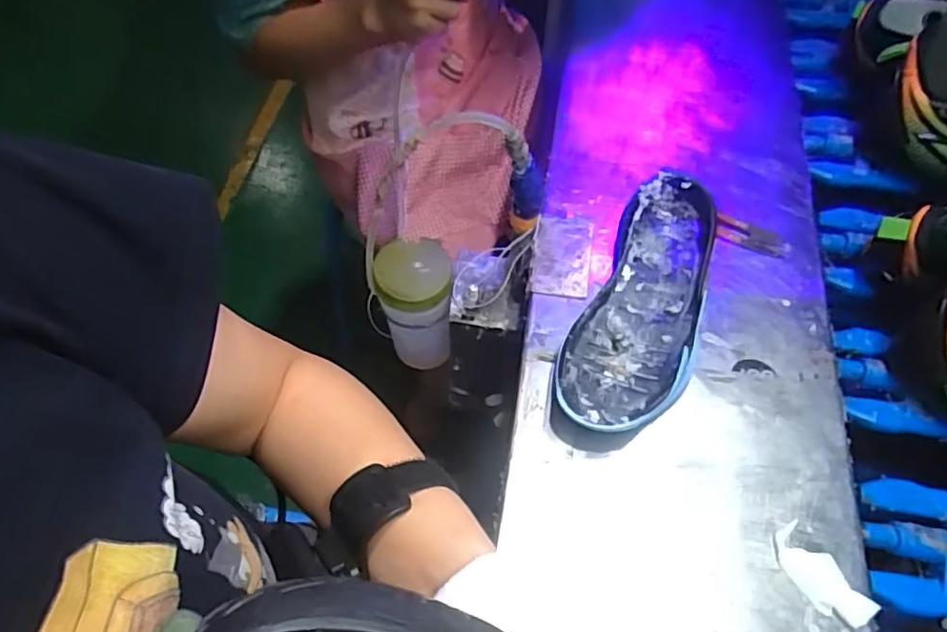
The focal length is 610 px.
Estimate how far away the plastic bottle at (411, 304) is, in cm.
62.2
